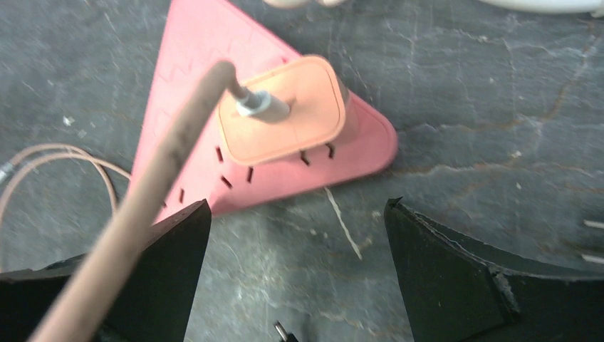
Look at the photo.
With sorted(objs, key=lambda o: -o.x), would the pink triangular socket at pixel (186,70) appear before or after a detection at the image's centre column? After
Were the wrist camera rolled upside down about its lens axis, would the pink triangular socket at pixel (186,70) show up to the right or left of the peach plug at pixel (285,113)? Right
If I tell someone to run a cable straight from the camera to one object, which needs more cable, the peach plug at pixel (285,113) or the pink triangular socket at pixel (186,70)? The pink triangular socket
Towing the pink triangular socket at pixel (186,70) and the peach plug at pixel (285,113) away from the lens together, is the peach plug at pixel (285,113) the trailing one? Yes
